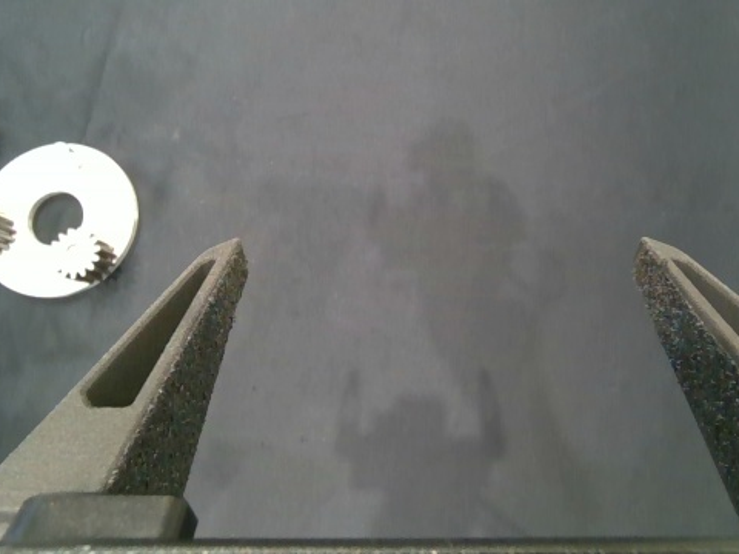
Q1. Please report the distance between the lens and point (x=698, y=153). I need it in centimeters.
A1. 42.9 centimeters

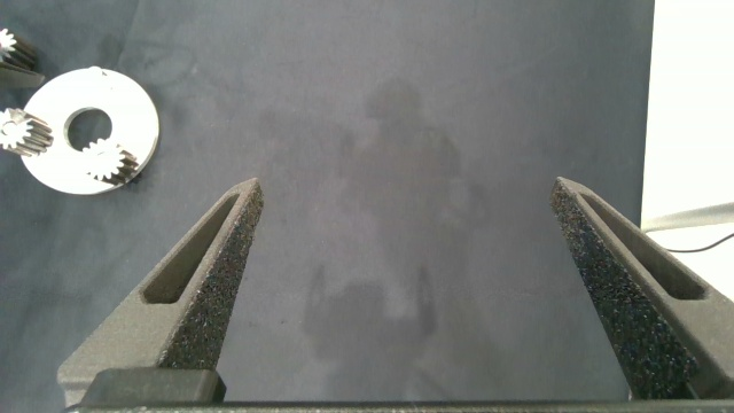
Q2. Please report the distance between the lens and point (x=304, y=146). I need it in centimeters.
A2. 40.6 centimeters

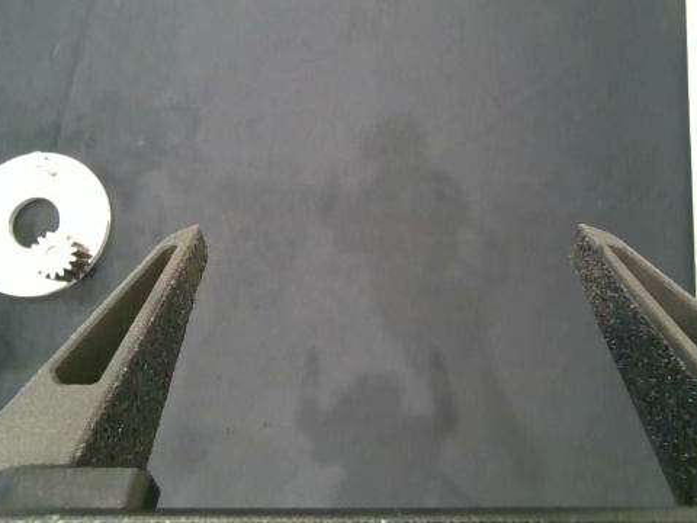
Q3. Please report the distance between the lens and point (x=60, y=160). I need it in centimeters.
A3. 44.5 centimeters

